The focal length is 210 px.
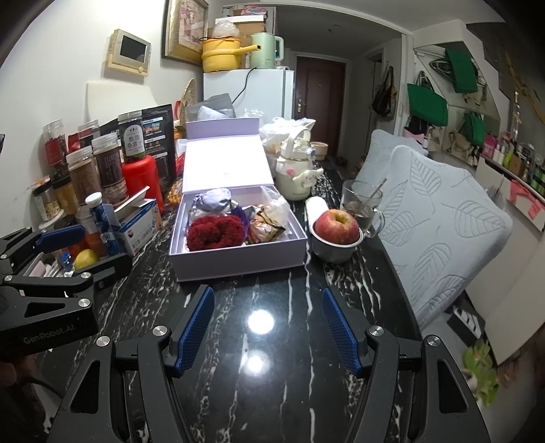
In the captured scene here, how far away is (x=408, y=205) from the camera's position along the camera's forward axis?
0.476m

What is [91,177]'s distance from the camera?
0.278 metres

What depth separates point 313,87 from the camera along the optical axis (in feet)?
10.176

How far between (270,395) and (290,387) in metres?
0.025

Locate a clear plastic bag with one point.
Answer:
(274, 204)

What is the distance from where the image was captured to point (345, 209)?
40.2 centimetres

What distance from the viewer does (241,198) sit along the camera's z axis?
1.649 feet

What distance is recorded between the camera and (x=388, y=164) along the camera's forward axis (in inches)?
31.23

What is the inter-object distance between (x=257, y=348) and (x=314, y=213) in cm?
31.9

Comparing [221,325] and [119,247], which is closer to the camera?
[221,325]

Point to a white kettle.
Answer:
(296, 174)

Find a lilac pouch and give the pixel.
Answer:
[215,199]

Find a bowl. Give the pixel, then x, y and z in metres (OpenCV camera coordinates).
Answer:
[332, 251], at (0.108, 0.033, 0.339)

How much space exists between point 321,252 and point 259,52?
1.149 m

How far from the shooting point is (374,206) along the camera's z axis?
0.371m

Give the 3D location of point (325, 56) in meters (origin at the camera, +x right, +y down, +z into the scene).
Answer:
(0.996, -3.101, 2.624)

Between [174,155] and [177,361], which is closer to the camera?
[177,361]

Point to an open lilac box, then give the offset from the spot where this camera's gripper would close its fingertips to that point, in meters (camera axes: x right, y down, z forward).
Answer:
[238, 261], offset (-0.049, 0.008, 0.195)

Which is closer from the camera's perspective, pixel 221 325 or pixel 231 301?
pixel 221 325

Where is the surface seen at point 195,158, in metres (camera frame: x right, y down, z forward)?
(-0.199, -0.200, 0.518)

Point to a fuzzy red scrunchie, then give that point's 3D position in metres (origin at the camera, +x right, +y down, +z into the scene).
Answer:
[215,232], at (-0.090, 0.000, 0.346)

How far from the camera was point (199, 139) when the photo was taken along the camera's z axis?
560 millimetres

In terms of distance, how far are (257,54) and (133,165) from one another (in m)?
0.994
